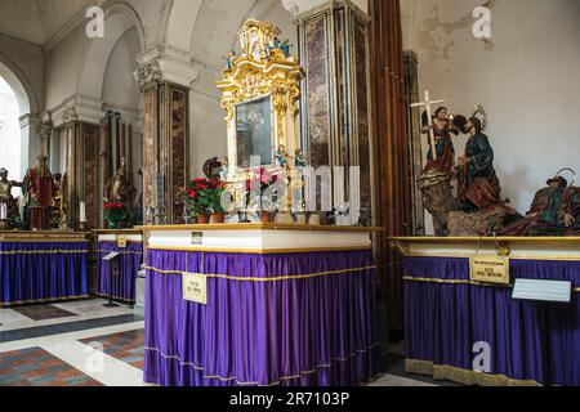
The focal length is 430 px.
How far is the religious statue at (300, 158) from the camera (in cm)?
493.4
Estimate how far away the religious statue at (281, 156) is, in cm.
490.2
